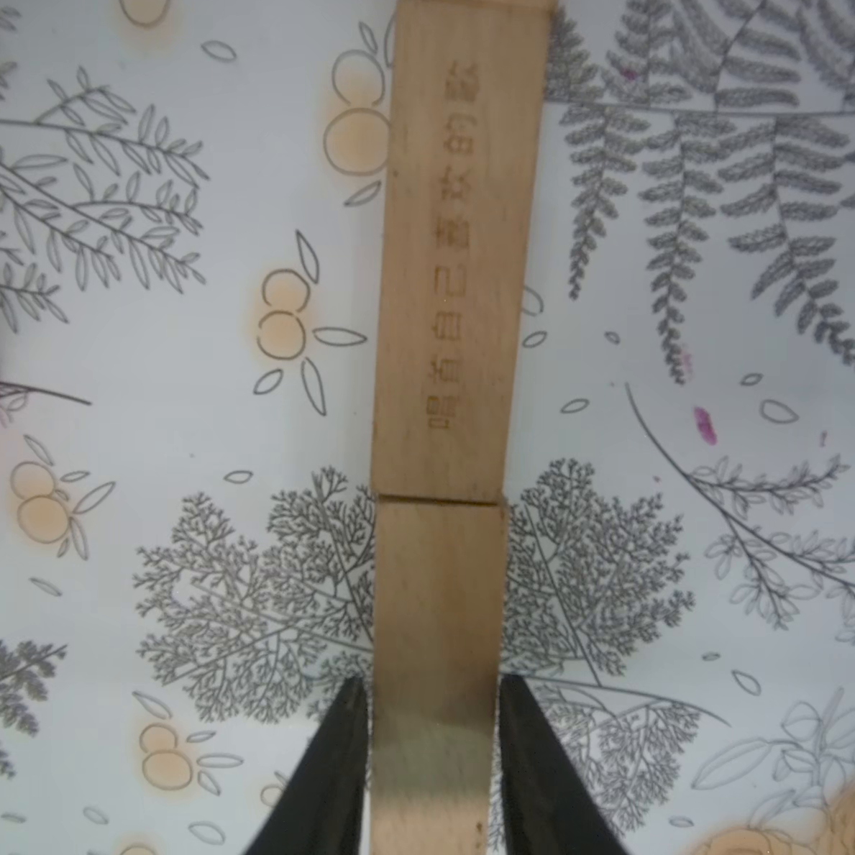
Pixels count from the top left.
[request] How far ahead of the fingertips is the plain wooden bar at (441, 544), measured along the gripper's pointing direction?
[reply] Approximately 0.7 centimeters
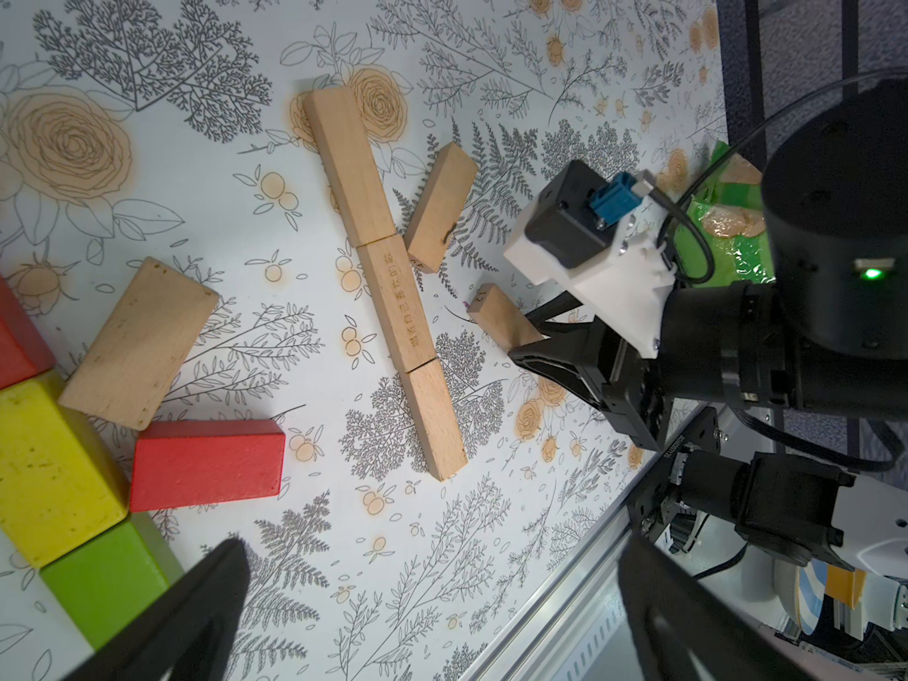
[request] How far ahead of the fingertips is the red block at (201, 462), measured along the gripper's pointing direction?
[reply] Approximately 6.1 centimeters
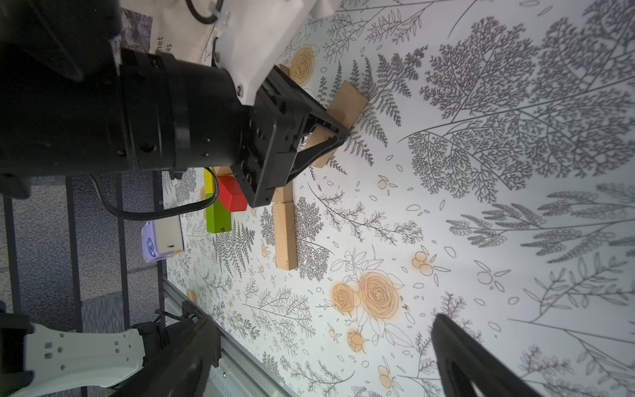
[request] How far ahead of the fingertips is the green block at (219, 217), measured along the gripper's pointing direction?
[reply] Approximately 25.4 centimeters
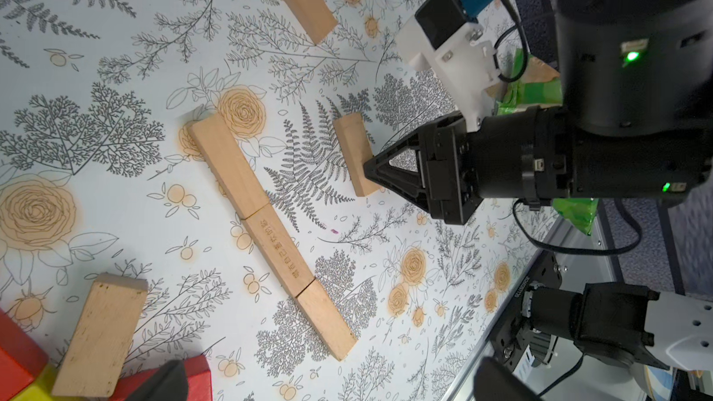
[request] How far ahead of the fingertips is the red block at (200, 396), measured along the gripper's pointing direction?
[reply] Approximately 6.0 centimeters
